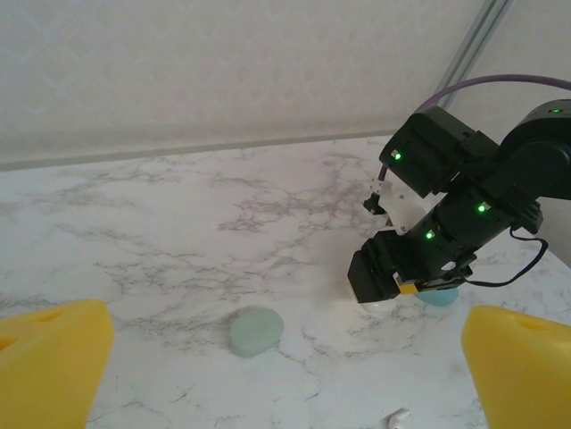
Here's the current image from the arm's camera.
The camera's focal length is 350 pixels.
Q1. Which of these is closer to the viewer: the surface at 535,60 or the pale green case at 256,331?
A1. Between the surface at 535,60 and the pale green case at 256,331, the one that comes first in depth is the pale green case at 256,331.

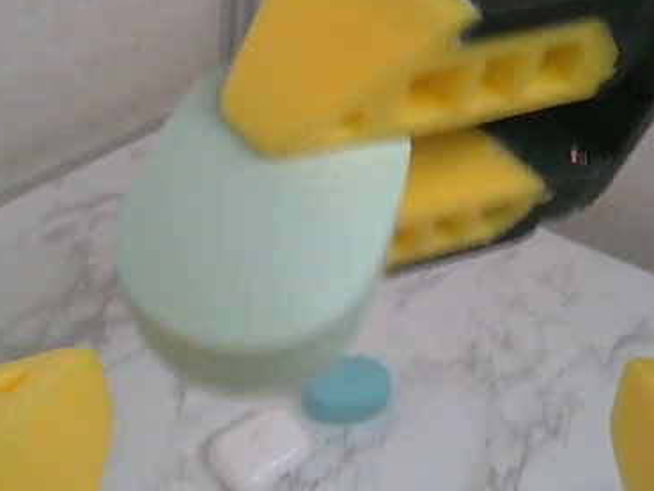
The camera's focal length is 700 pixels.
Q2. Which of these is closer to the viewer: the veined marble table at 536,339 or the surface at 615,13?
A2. Between the veined marble table at 536,339 and the surface at 615,13, the one that comes first in depth is the surface at 615,13.

